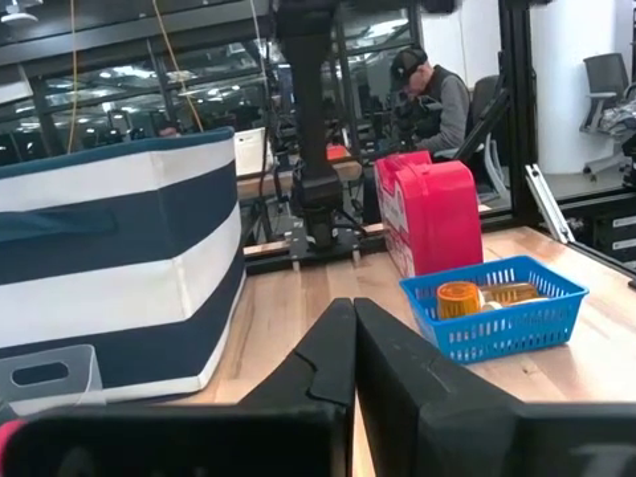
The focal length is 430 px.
What's the camera's distance to pixel x=31, y=51? (in inches) Use a full sentence.
Pixel x=31, y=51 appears at a camera distance of 146.1 inches.

how far away is pixel x=624, y=376 from the striped bin near x=76, y=265
(in inches) Use a full sentence.
In the real scene, the striped bin near x=76, y=265 and pixel x=624, y=376 are separated by 19.4 inches, point to point.

How far is the striped bin near x=76, y=265 from where the picture was taken? (in inches) Use a full sentence.
The striped bin near x=76, y=265 lies at roughly 15.4 inches from the camera.

